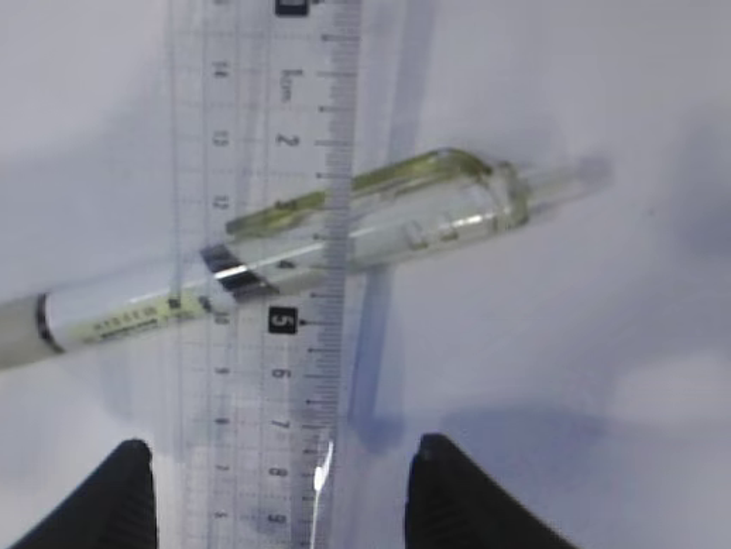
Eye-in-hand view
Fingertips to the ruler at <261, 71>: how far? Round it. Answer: 6 cm from the fingertips.
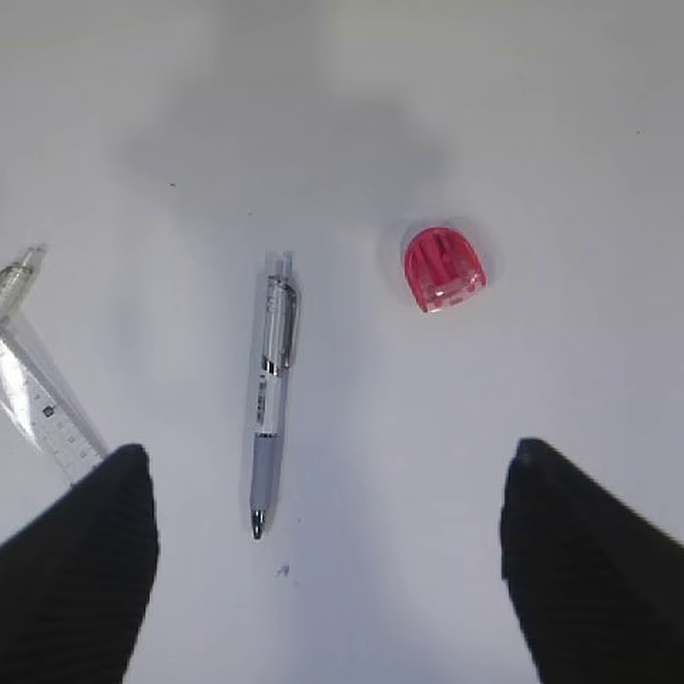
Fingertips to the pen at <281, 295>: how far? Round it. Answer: 25 cm from the fingertips.
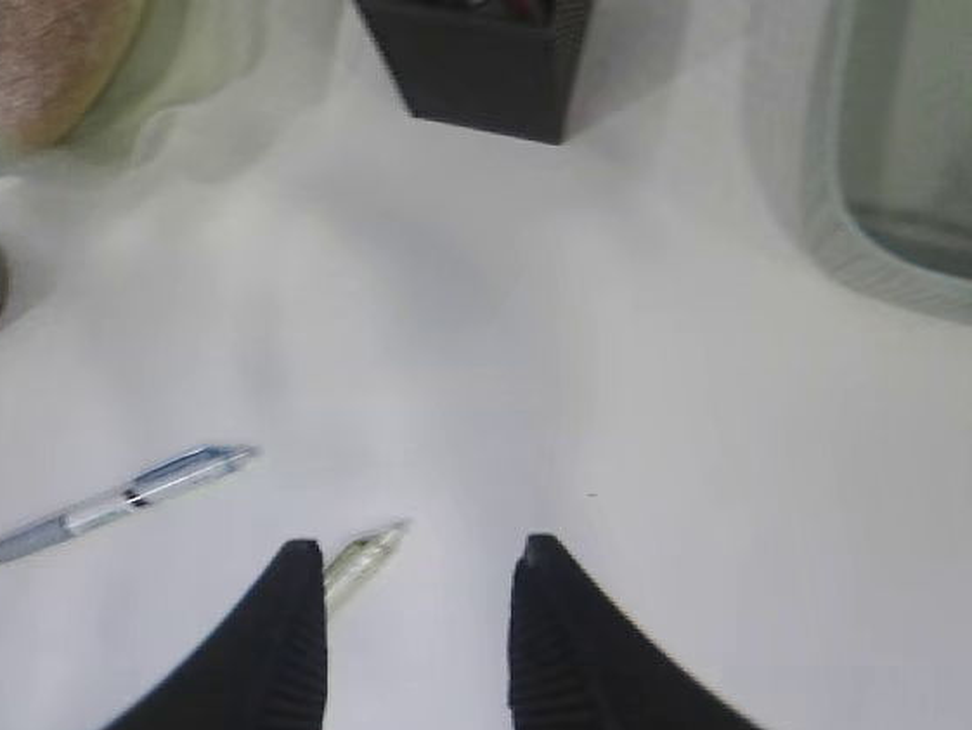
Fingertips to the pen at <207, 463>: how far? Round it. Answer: 29 cm from the fingertips.
